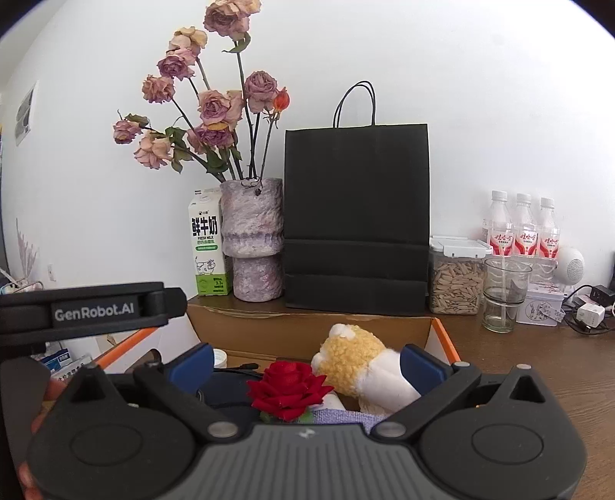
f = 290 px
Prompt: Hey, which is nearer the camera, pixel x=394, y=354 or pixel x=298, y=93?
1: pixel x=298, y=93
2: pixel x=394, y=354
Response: 2

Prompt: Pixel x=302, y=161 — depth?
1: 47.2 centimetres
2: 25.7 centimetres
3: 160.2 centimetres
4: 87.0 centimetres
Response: 1

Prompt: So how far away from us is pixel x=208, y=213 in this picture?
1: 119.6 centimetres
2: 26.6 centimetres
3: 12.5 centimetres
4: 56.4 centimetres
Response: 4

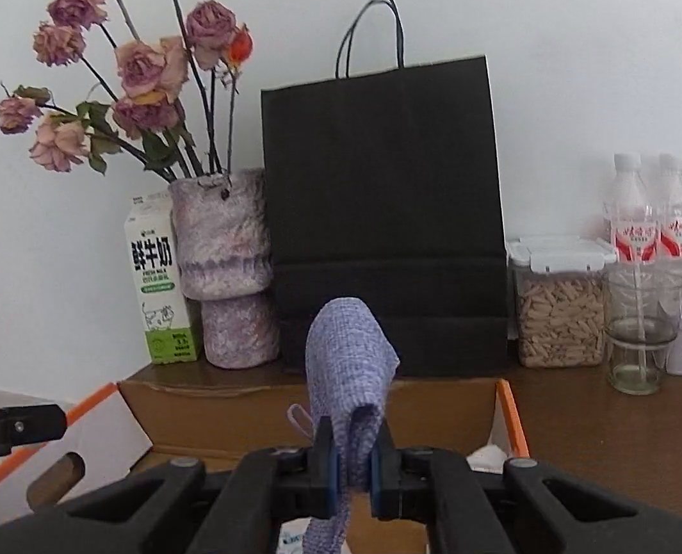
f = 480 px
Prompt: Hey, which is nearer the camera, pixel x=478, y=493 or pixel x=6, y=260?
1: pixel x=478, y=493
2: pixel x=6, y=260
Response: 1

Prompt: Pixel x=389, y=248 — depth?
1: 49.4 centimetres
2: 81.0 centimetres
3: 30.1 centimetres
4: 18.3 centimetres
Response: 1

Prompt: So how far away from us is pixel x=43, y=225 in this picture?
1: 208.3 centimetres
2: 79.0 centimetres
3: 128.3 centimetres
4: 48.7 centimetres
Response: 2

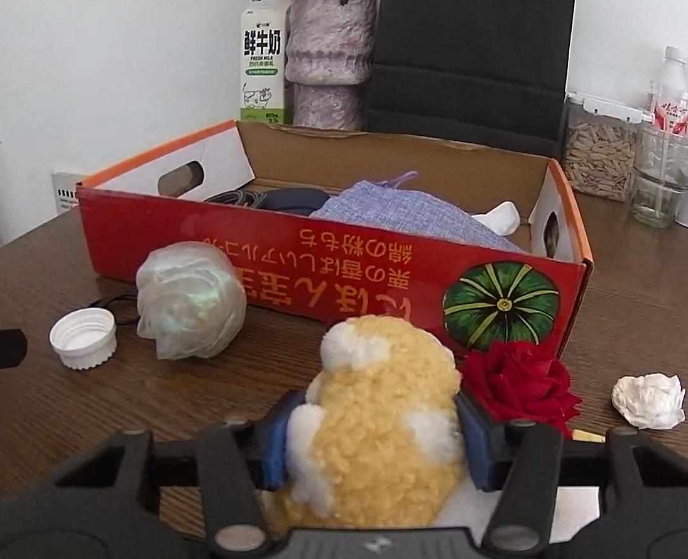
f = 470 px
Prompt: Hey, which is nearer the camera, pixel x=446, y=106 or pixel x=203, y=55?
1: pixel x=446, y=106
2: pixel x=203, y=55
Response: 1

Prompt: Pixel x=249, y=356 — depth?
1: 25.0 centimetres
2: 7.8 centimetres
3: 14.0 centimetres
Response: 1

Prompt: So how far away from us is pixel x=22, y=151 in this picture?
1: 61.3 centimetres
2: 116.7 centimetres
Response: 2

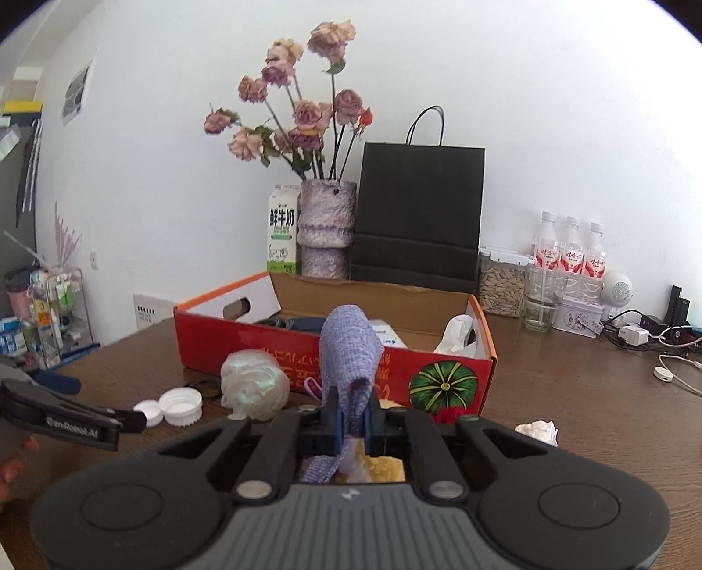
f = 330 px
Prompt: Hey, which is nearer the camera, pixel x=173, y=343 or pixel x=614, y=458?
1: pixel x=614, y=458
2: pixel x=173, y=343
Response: 1

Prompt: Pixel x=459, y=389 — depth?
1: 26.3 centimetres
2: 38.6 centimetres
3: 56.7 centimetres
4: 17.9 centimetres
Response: 1

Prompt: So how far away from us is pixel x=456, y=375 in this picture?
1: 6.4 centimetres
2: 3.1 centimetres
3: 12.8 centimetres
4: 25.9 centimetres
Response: 4

